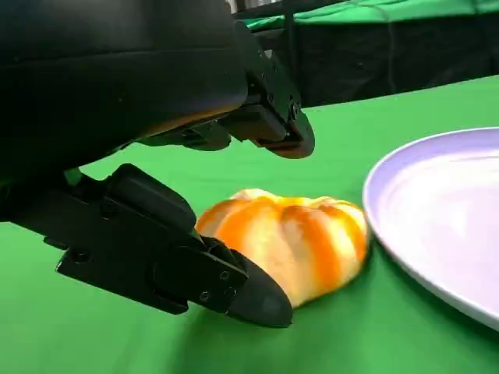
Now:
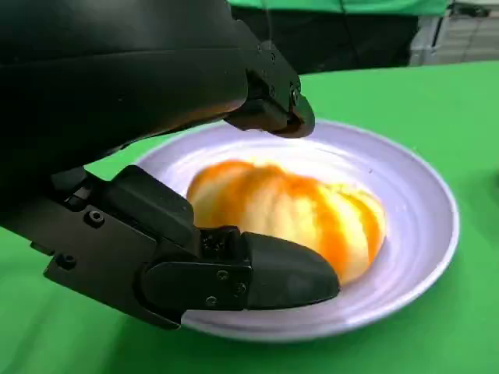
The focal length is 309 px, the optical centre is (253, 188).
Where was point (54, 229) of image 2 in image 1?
on the gripper
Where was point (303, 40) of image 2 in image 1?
[427, 48]
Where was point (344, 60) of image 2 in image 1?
[475, 64]
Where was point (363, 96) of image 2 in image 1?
out of view
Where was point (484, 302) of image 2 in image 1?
out of view
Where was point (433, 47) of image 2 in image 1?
out of view
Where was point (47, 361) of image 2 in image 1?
[370, 358]
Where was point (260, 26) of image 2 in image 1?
[381, 39]
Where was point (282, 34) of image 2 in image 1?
[404, 45]
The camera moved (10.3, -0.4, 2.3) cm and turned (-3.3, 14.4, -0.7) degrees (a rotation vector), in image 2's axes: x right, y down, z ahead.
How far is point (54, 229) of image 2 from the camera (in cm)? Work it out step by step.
Match in image 1: it moves with the camera, so can't triangulate
Depth by eye ≈ 7.5 cm
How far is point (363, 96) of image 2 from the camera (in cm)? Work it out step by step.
Match in image 1: out of view, so can't triangulate
Depth by eye ≈ 37.0 cm
